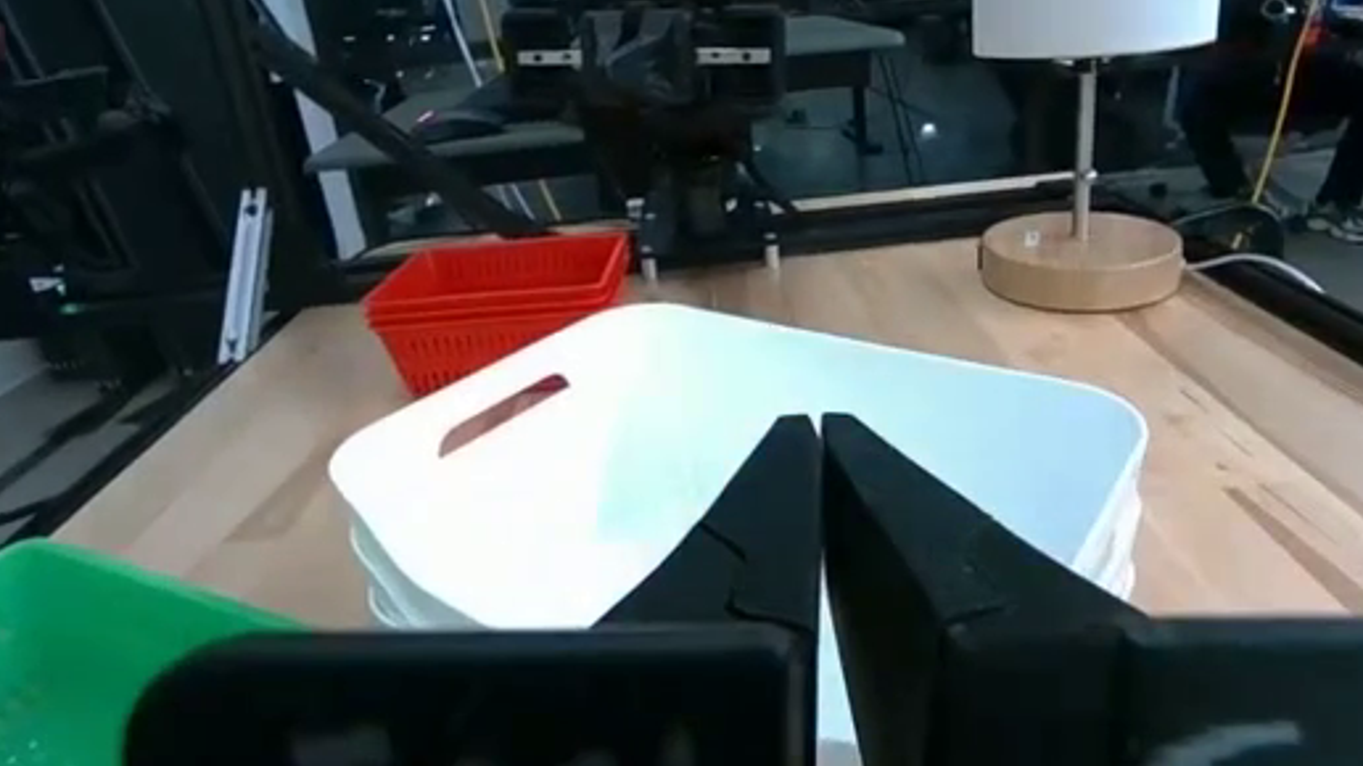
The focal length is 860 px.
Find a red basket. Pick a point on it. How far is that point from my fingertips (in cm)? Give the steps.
Where the fingertips would meet: at (822, 450), depth ≈ 10.9 cm
Red basket: at (474, 299), depth ≈ 52.3 cm
Forward = object depth − fingertip depth = 52.3 − 10.9 = 41.4 cm
Right of the fingertips ≈ -17.3 cm
Down from the fingertips ≈ -2.1 cm
Total distance = √(forward² + right² + down²) = √(41.4² + (-17.3)² + (-2.1)²) = 44.9 cm
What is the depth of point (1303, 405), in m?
0.46
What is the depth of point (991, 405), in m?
0.25
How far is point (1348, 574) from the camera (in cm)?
33.9
